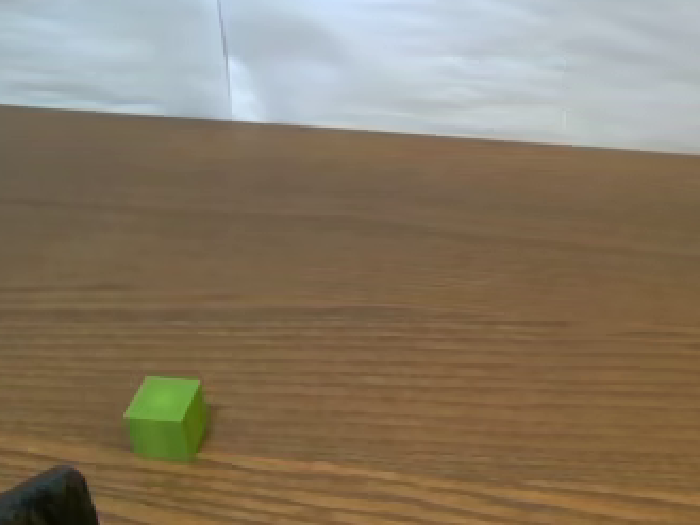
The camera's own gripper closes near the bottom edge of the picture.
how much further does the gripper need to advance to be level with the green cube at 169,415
The green cube at 169,415 is 17.4 centimetres ahead.
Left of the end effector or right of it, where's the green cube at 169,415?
Confirmed: left.
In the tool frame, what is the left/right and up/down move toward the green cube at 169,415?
Shift 12.2 centimetres left and 12.0 centimetres down.
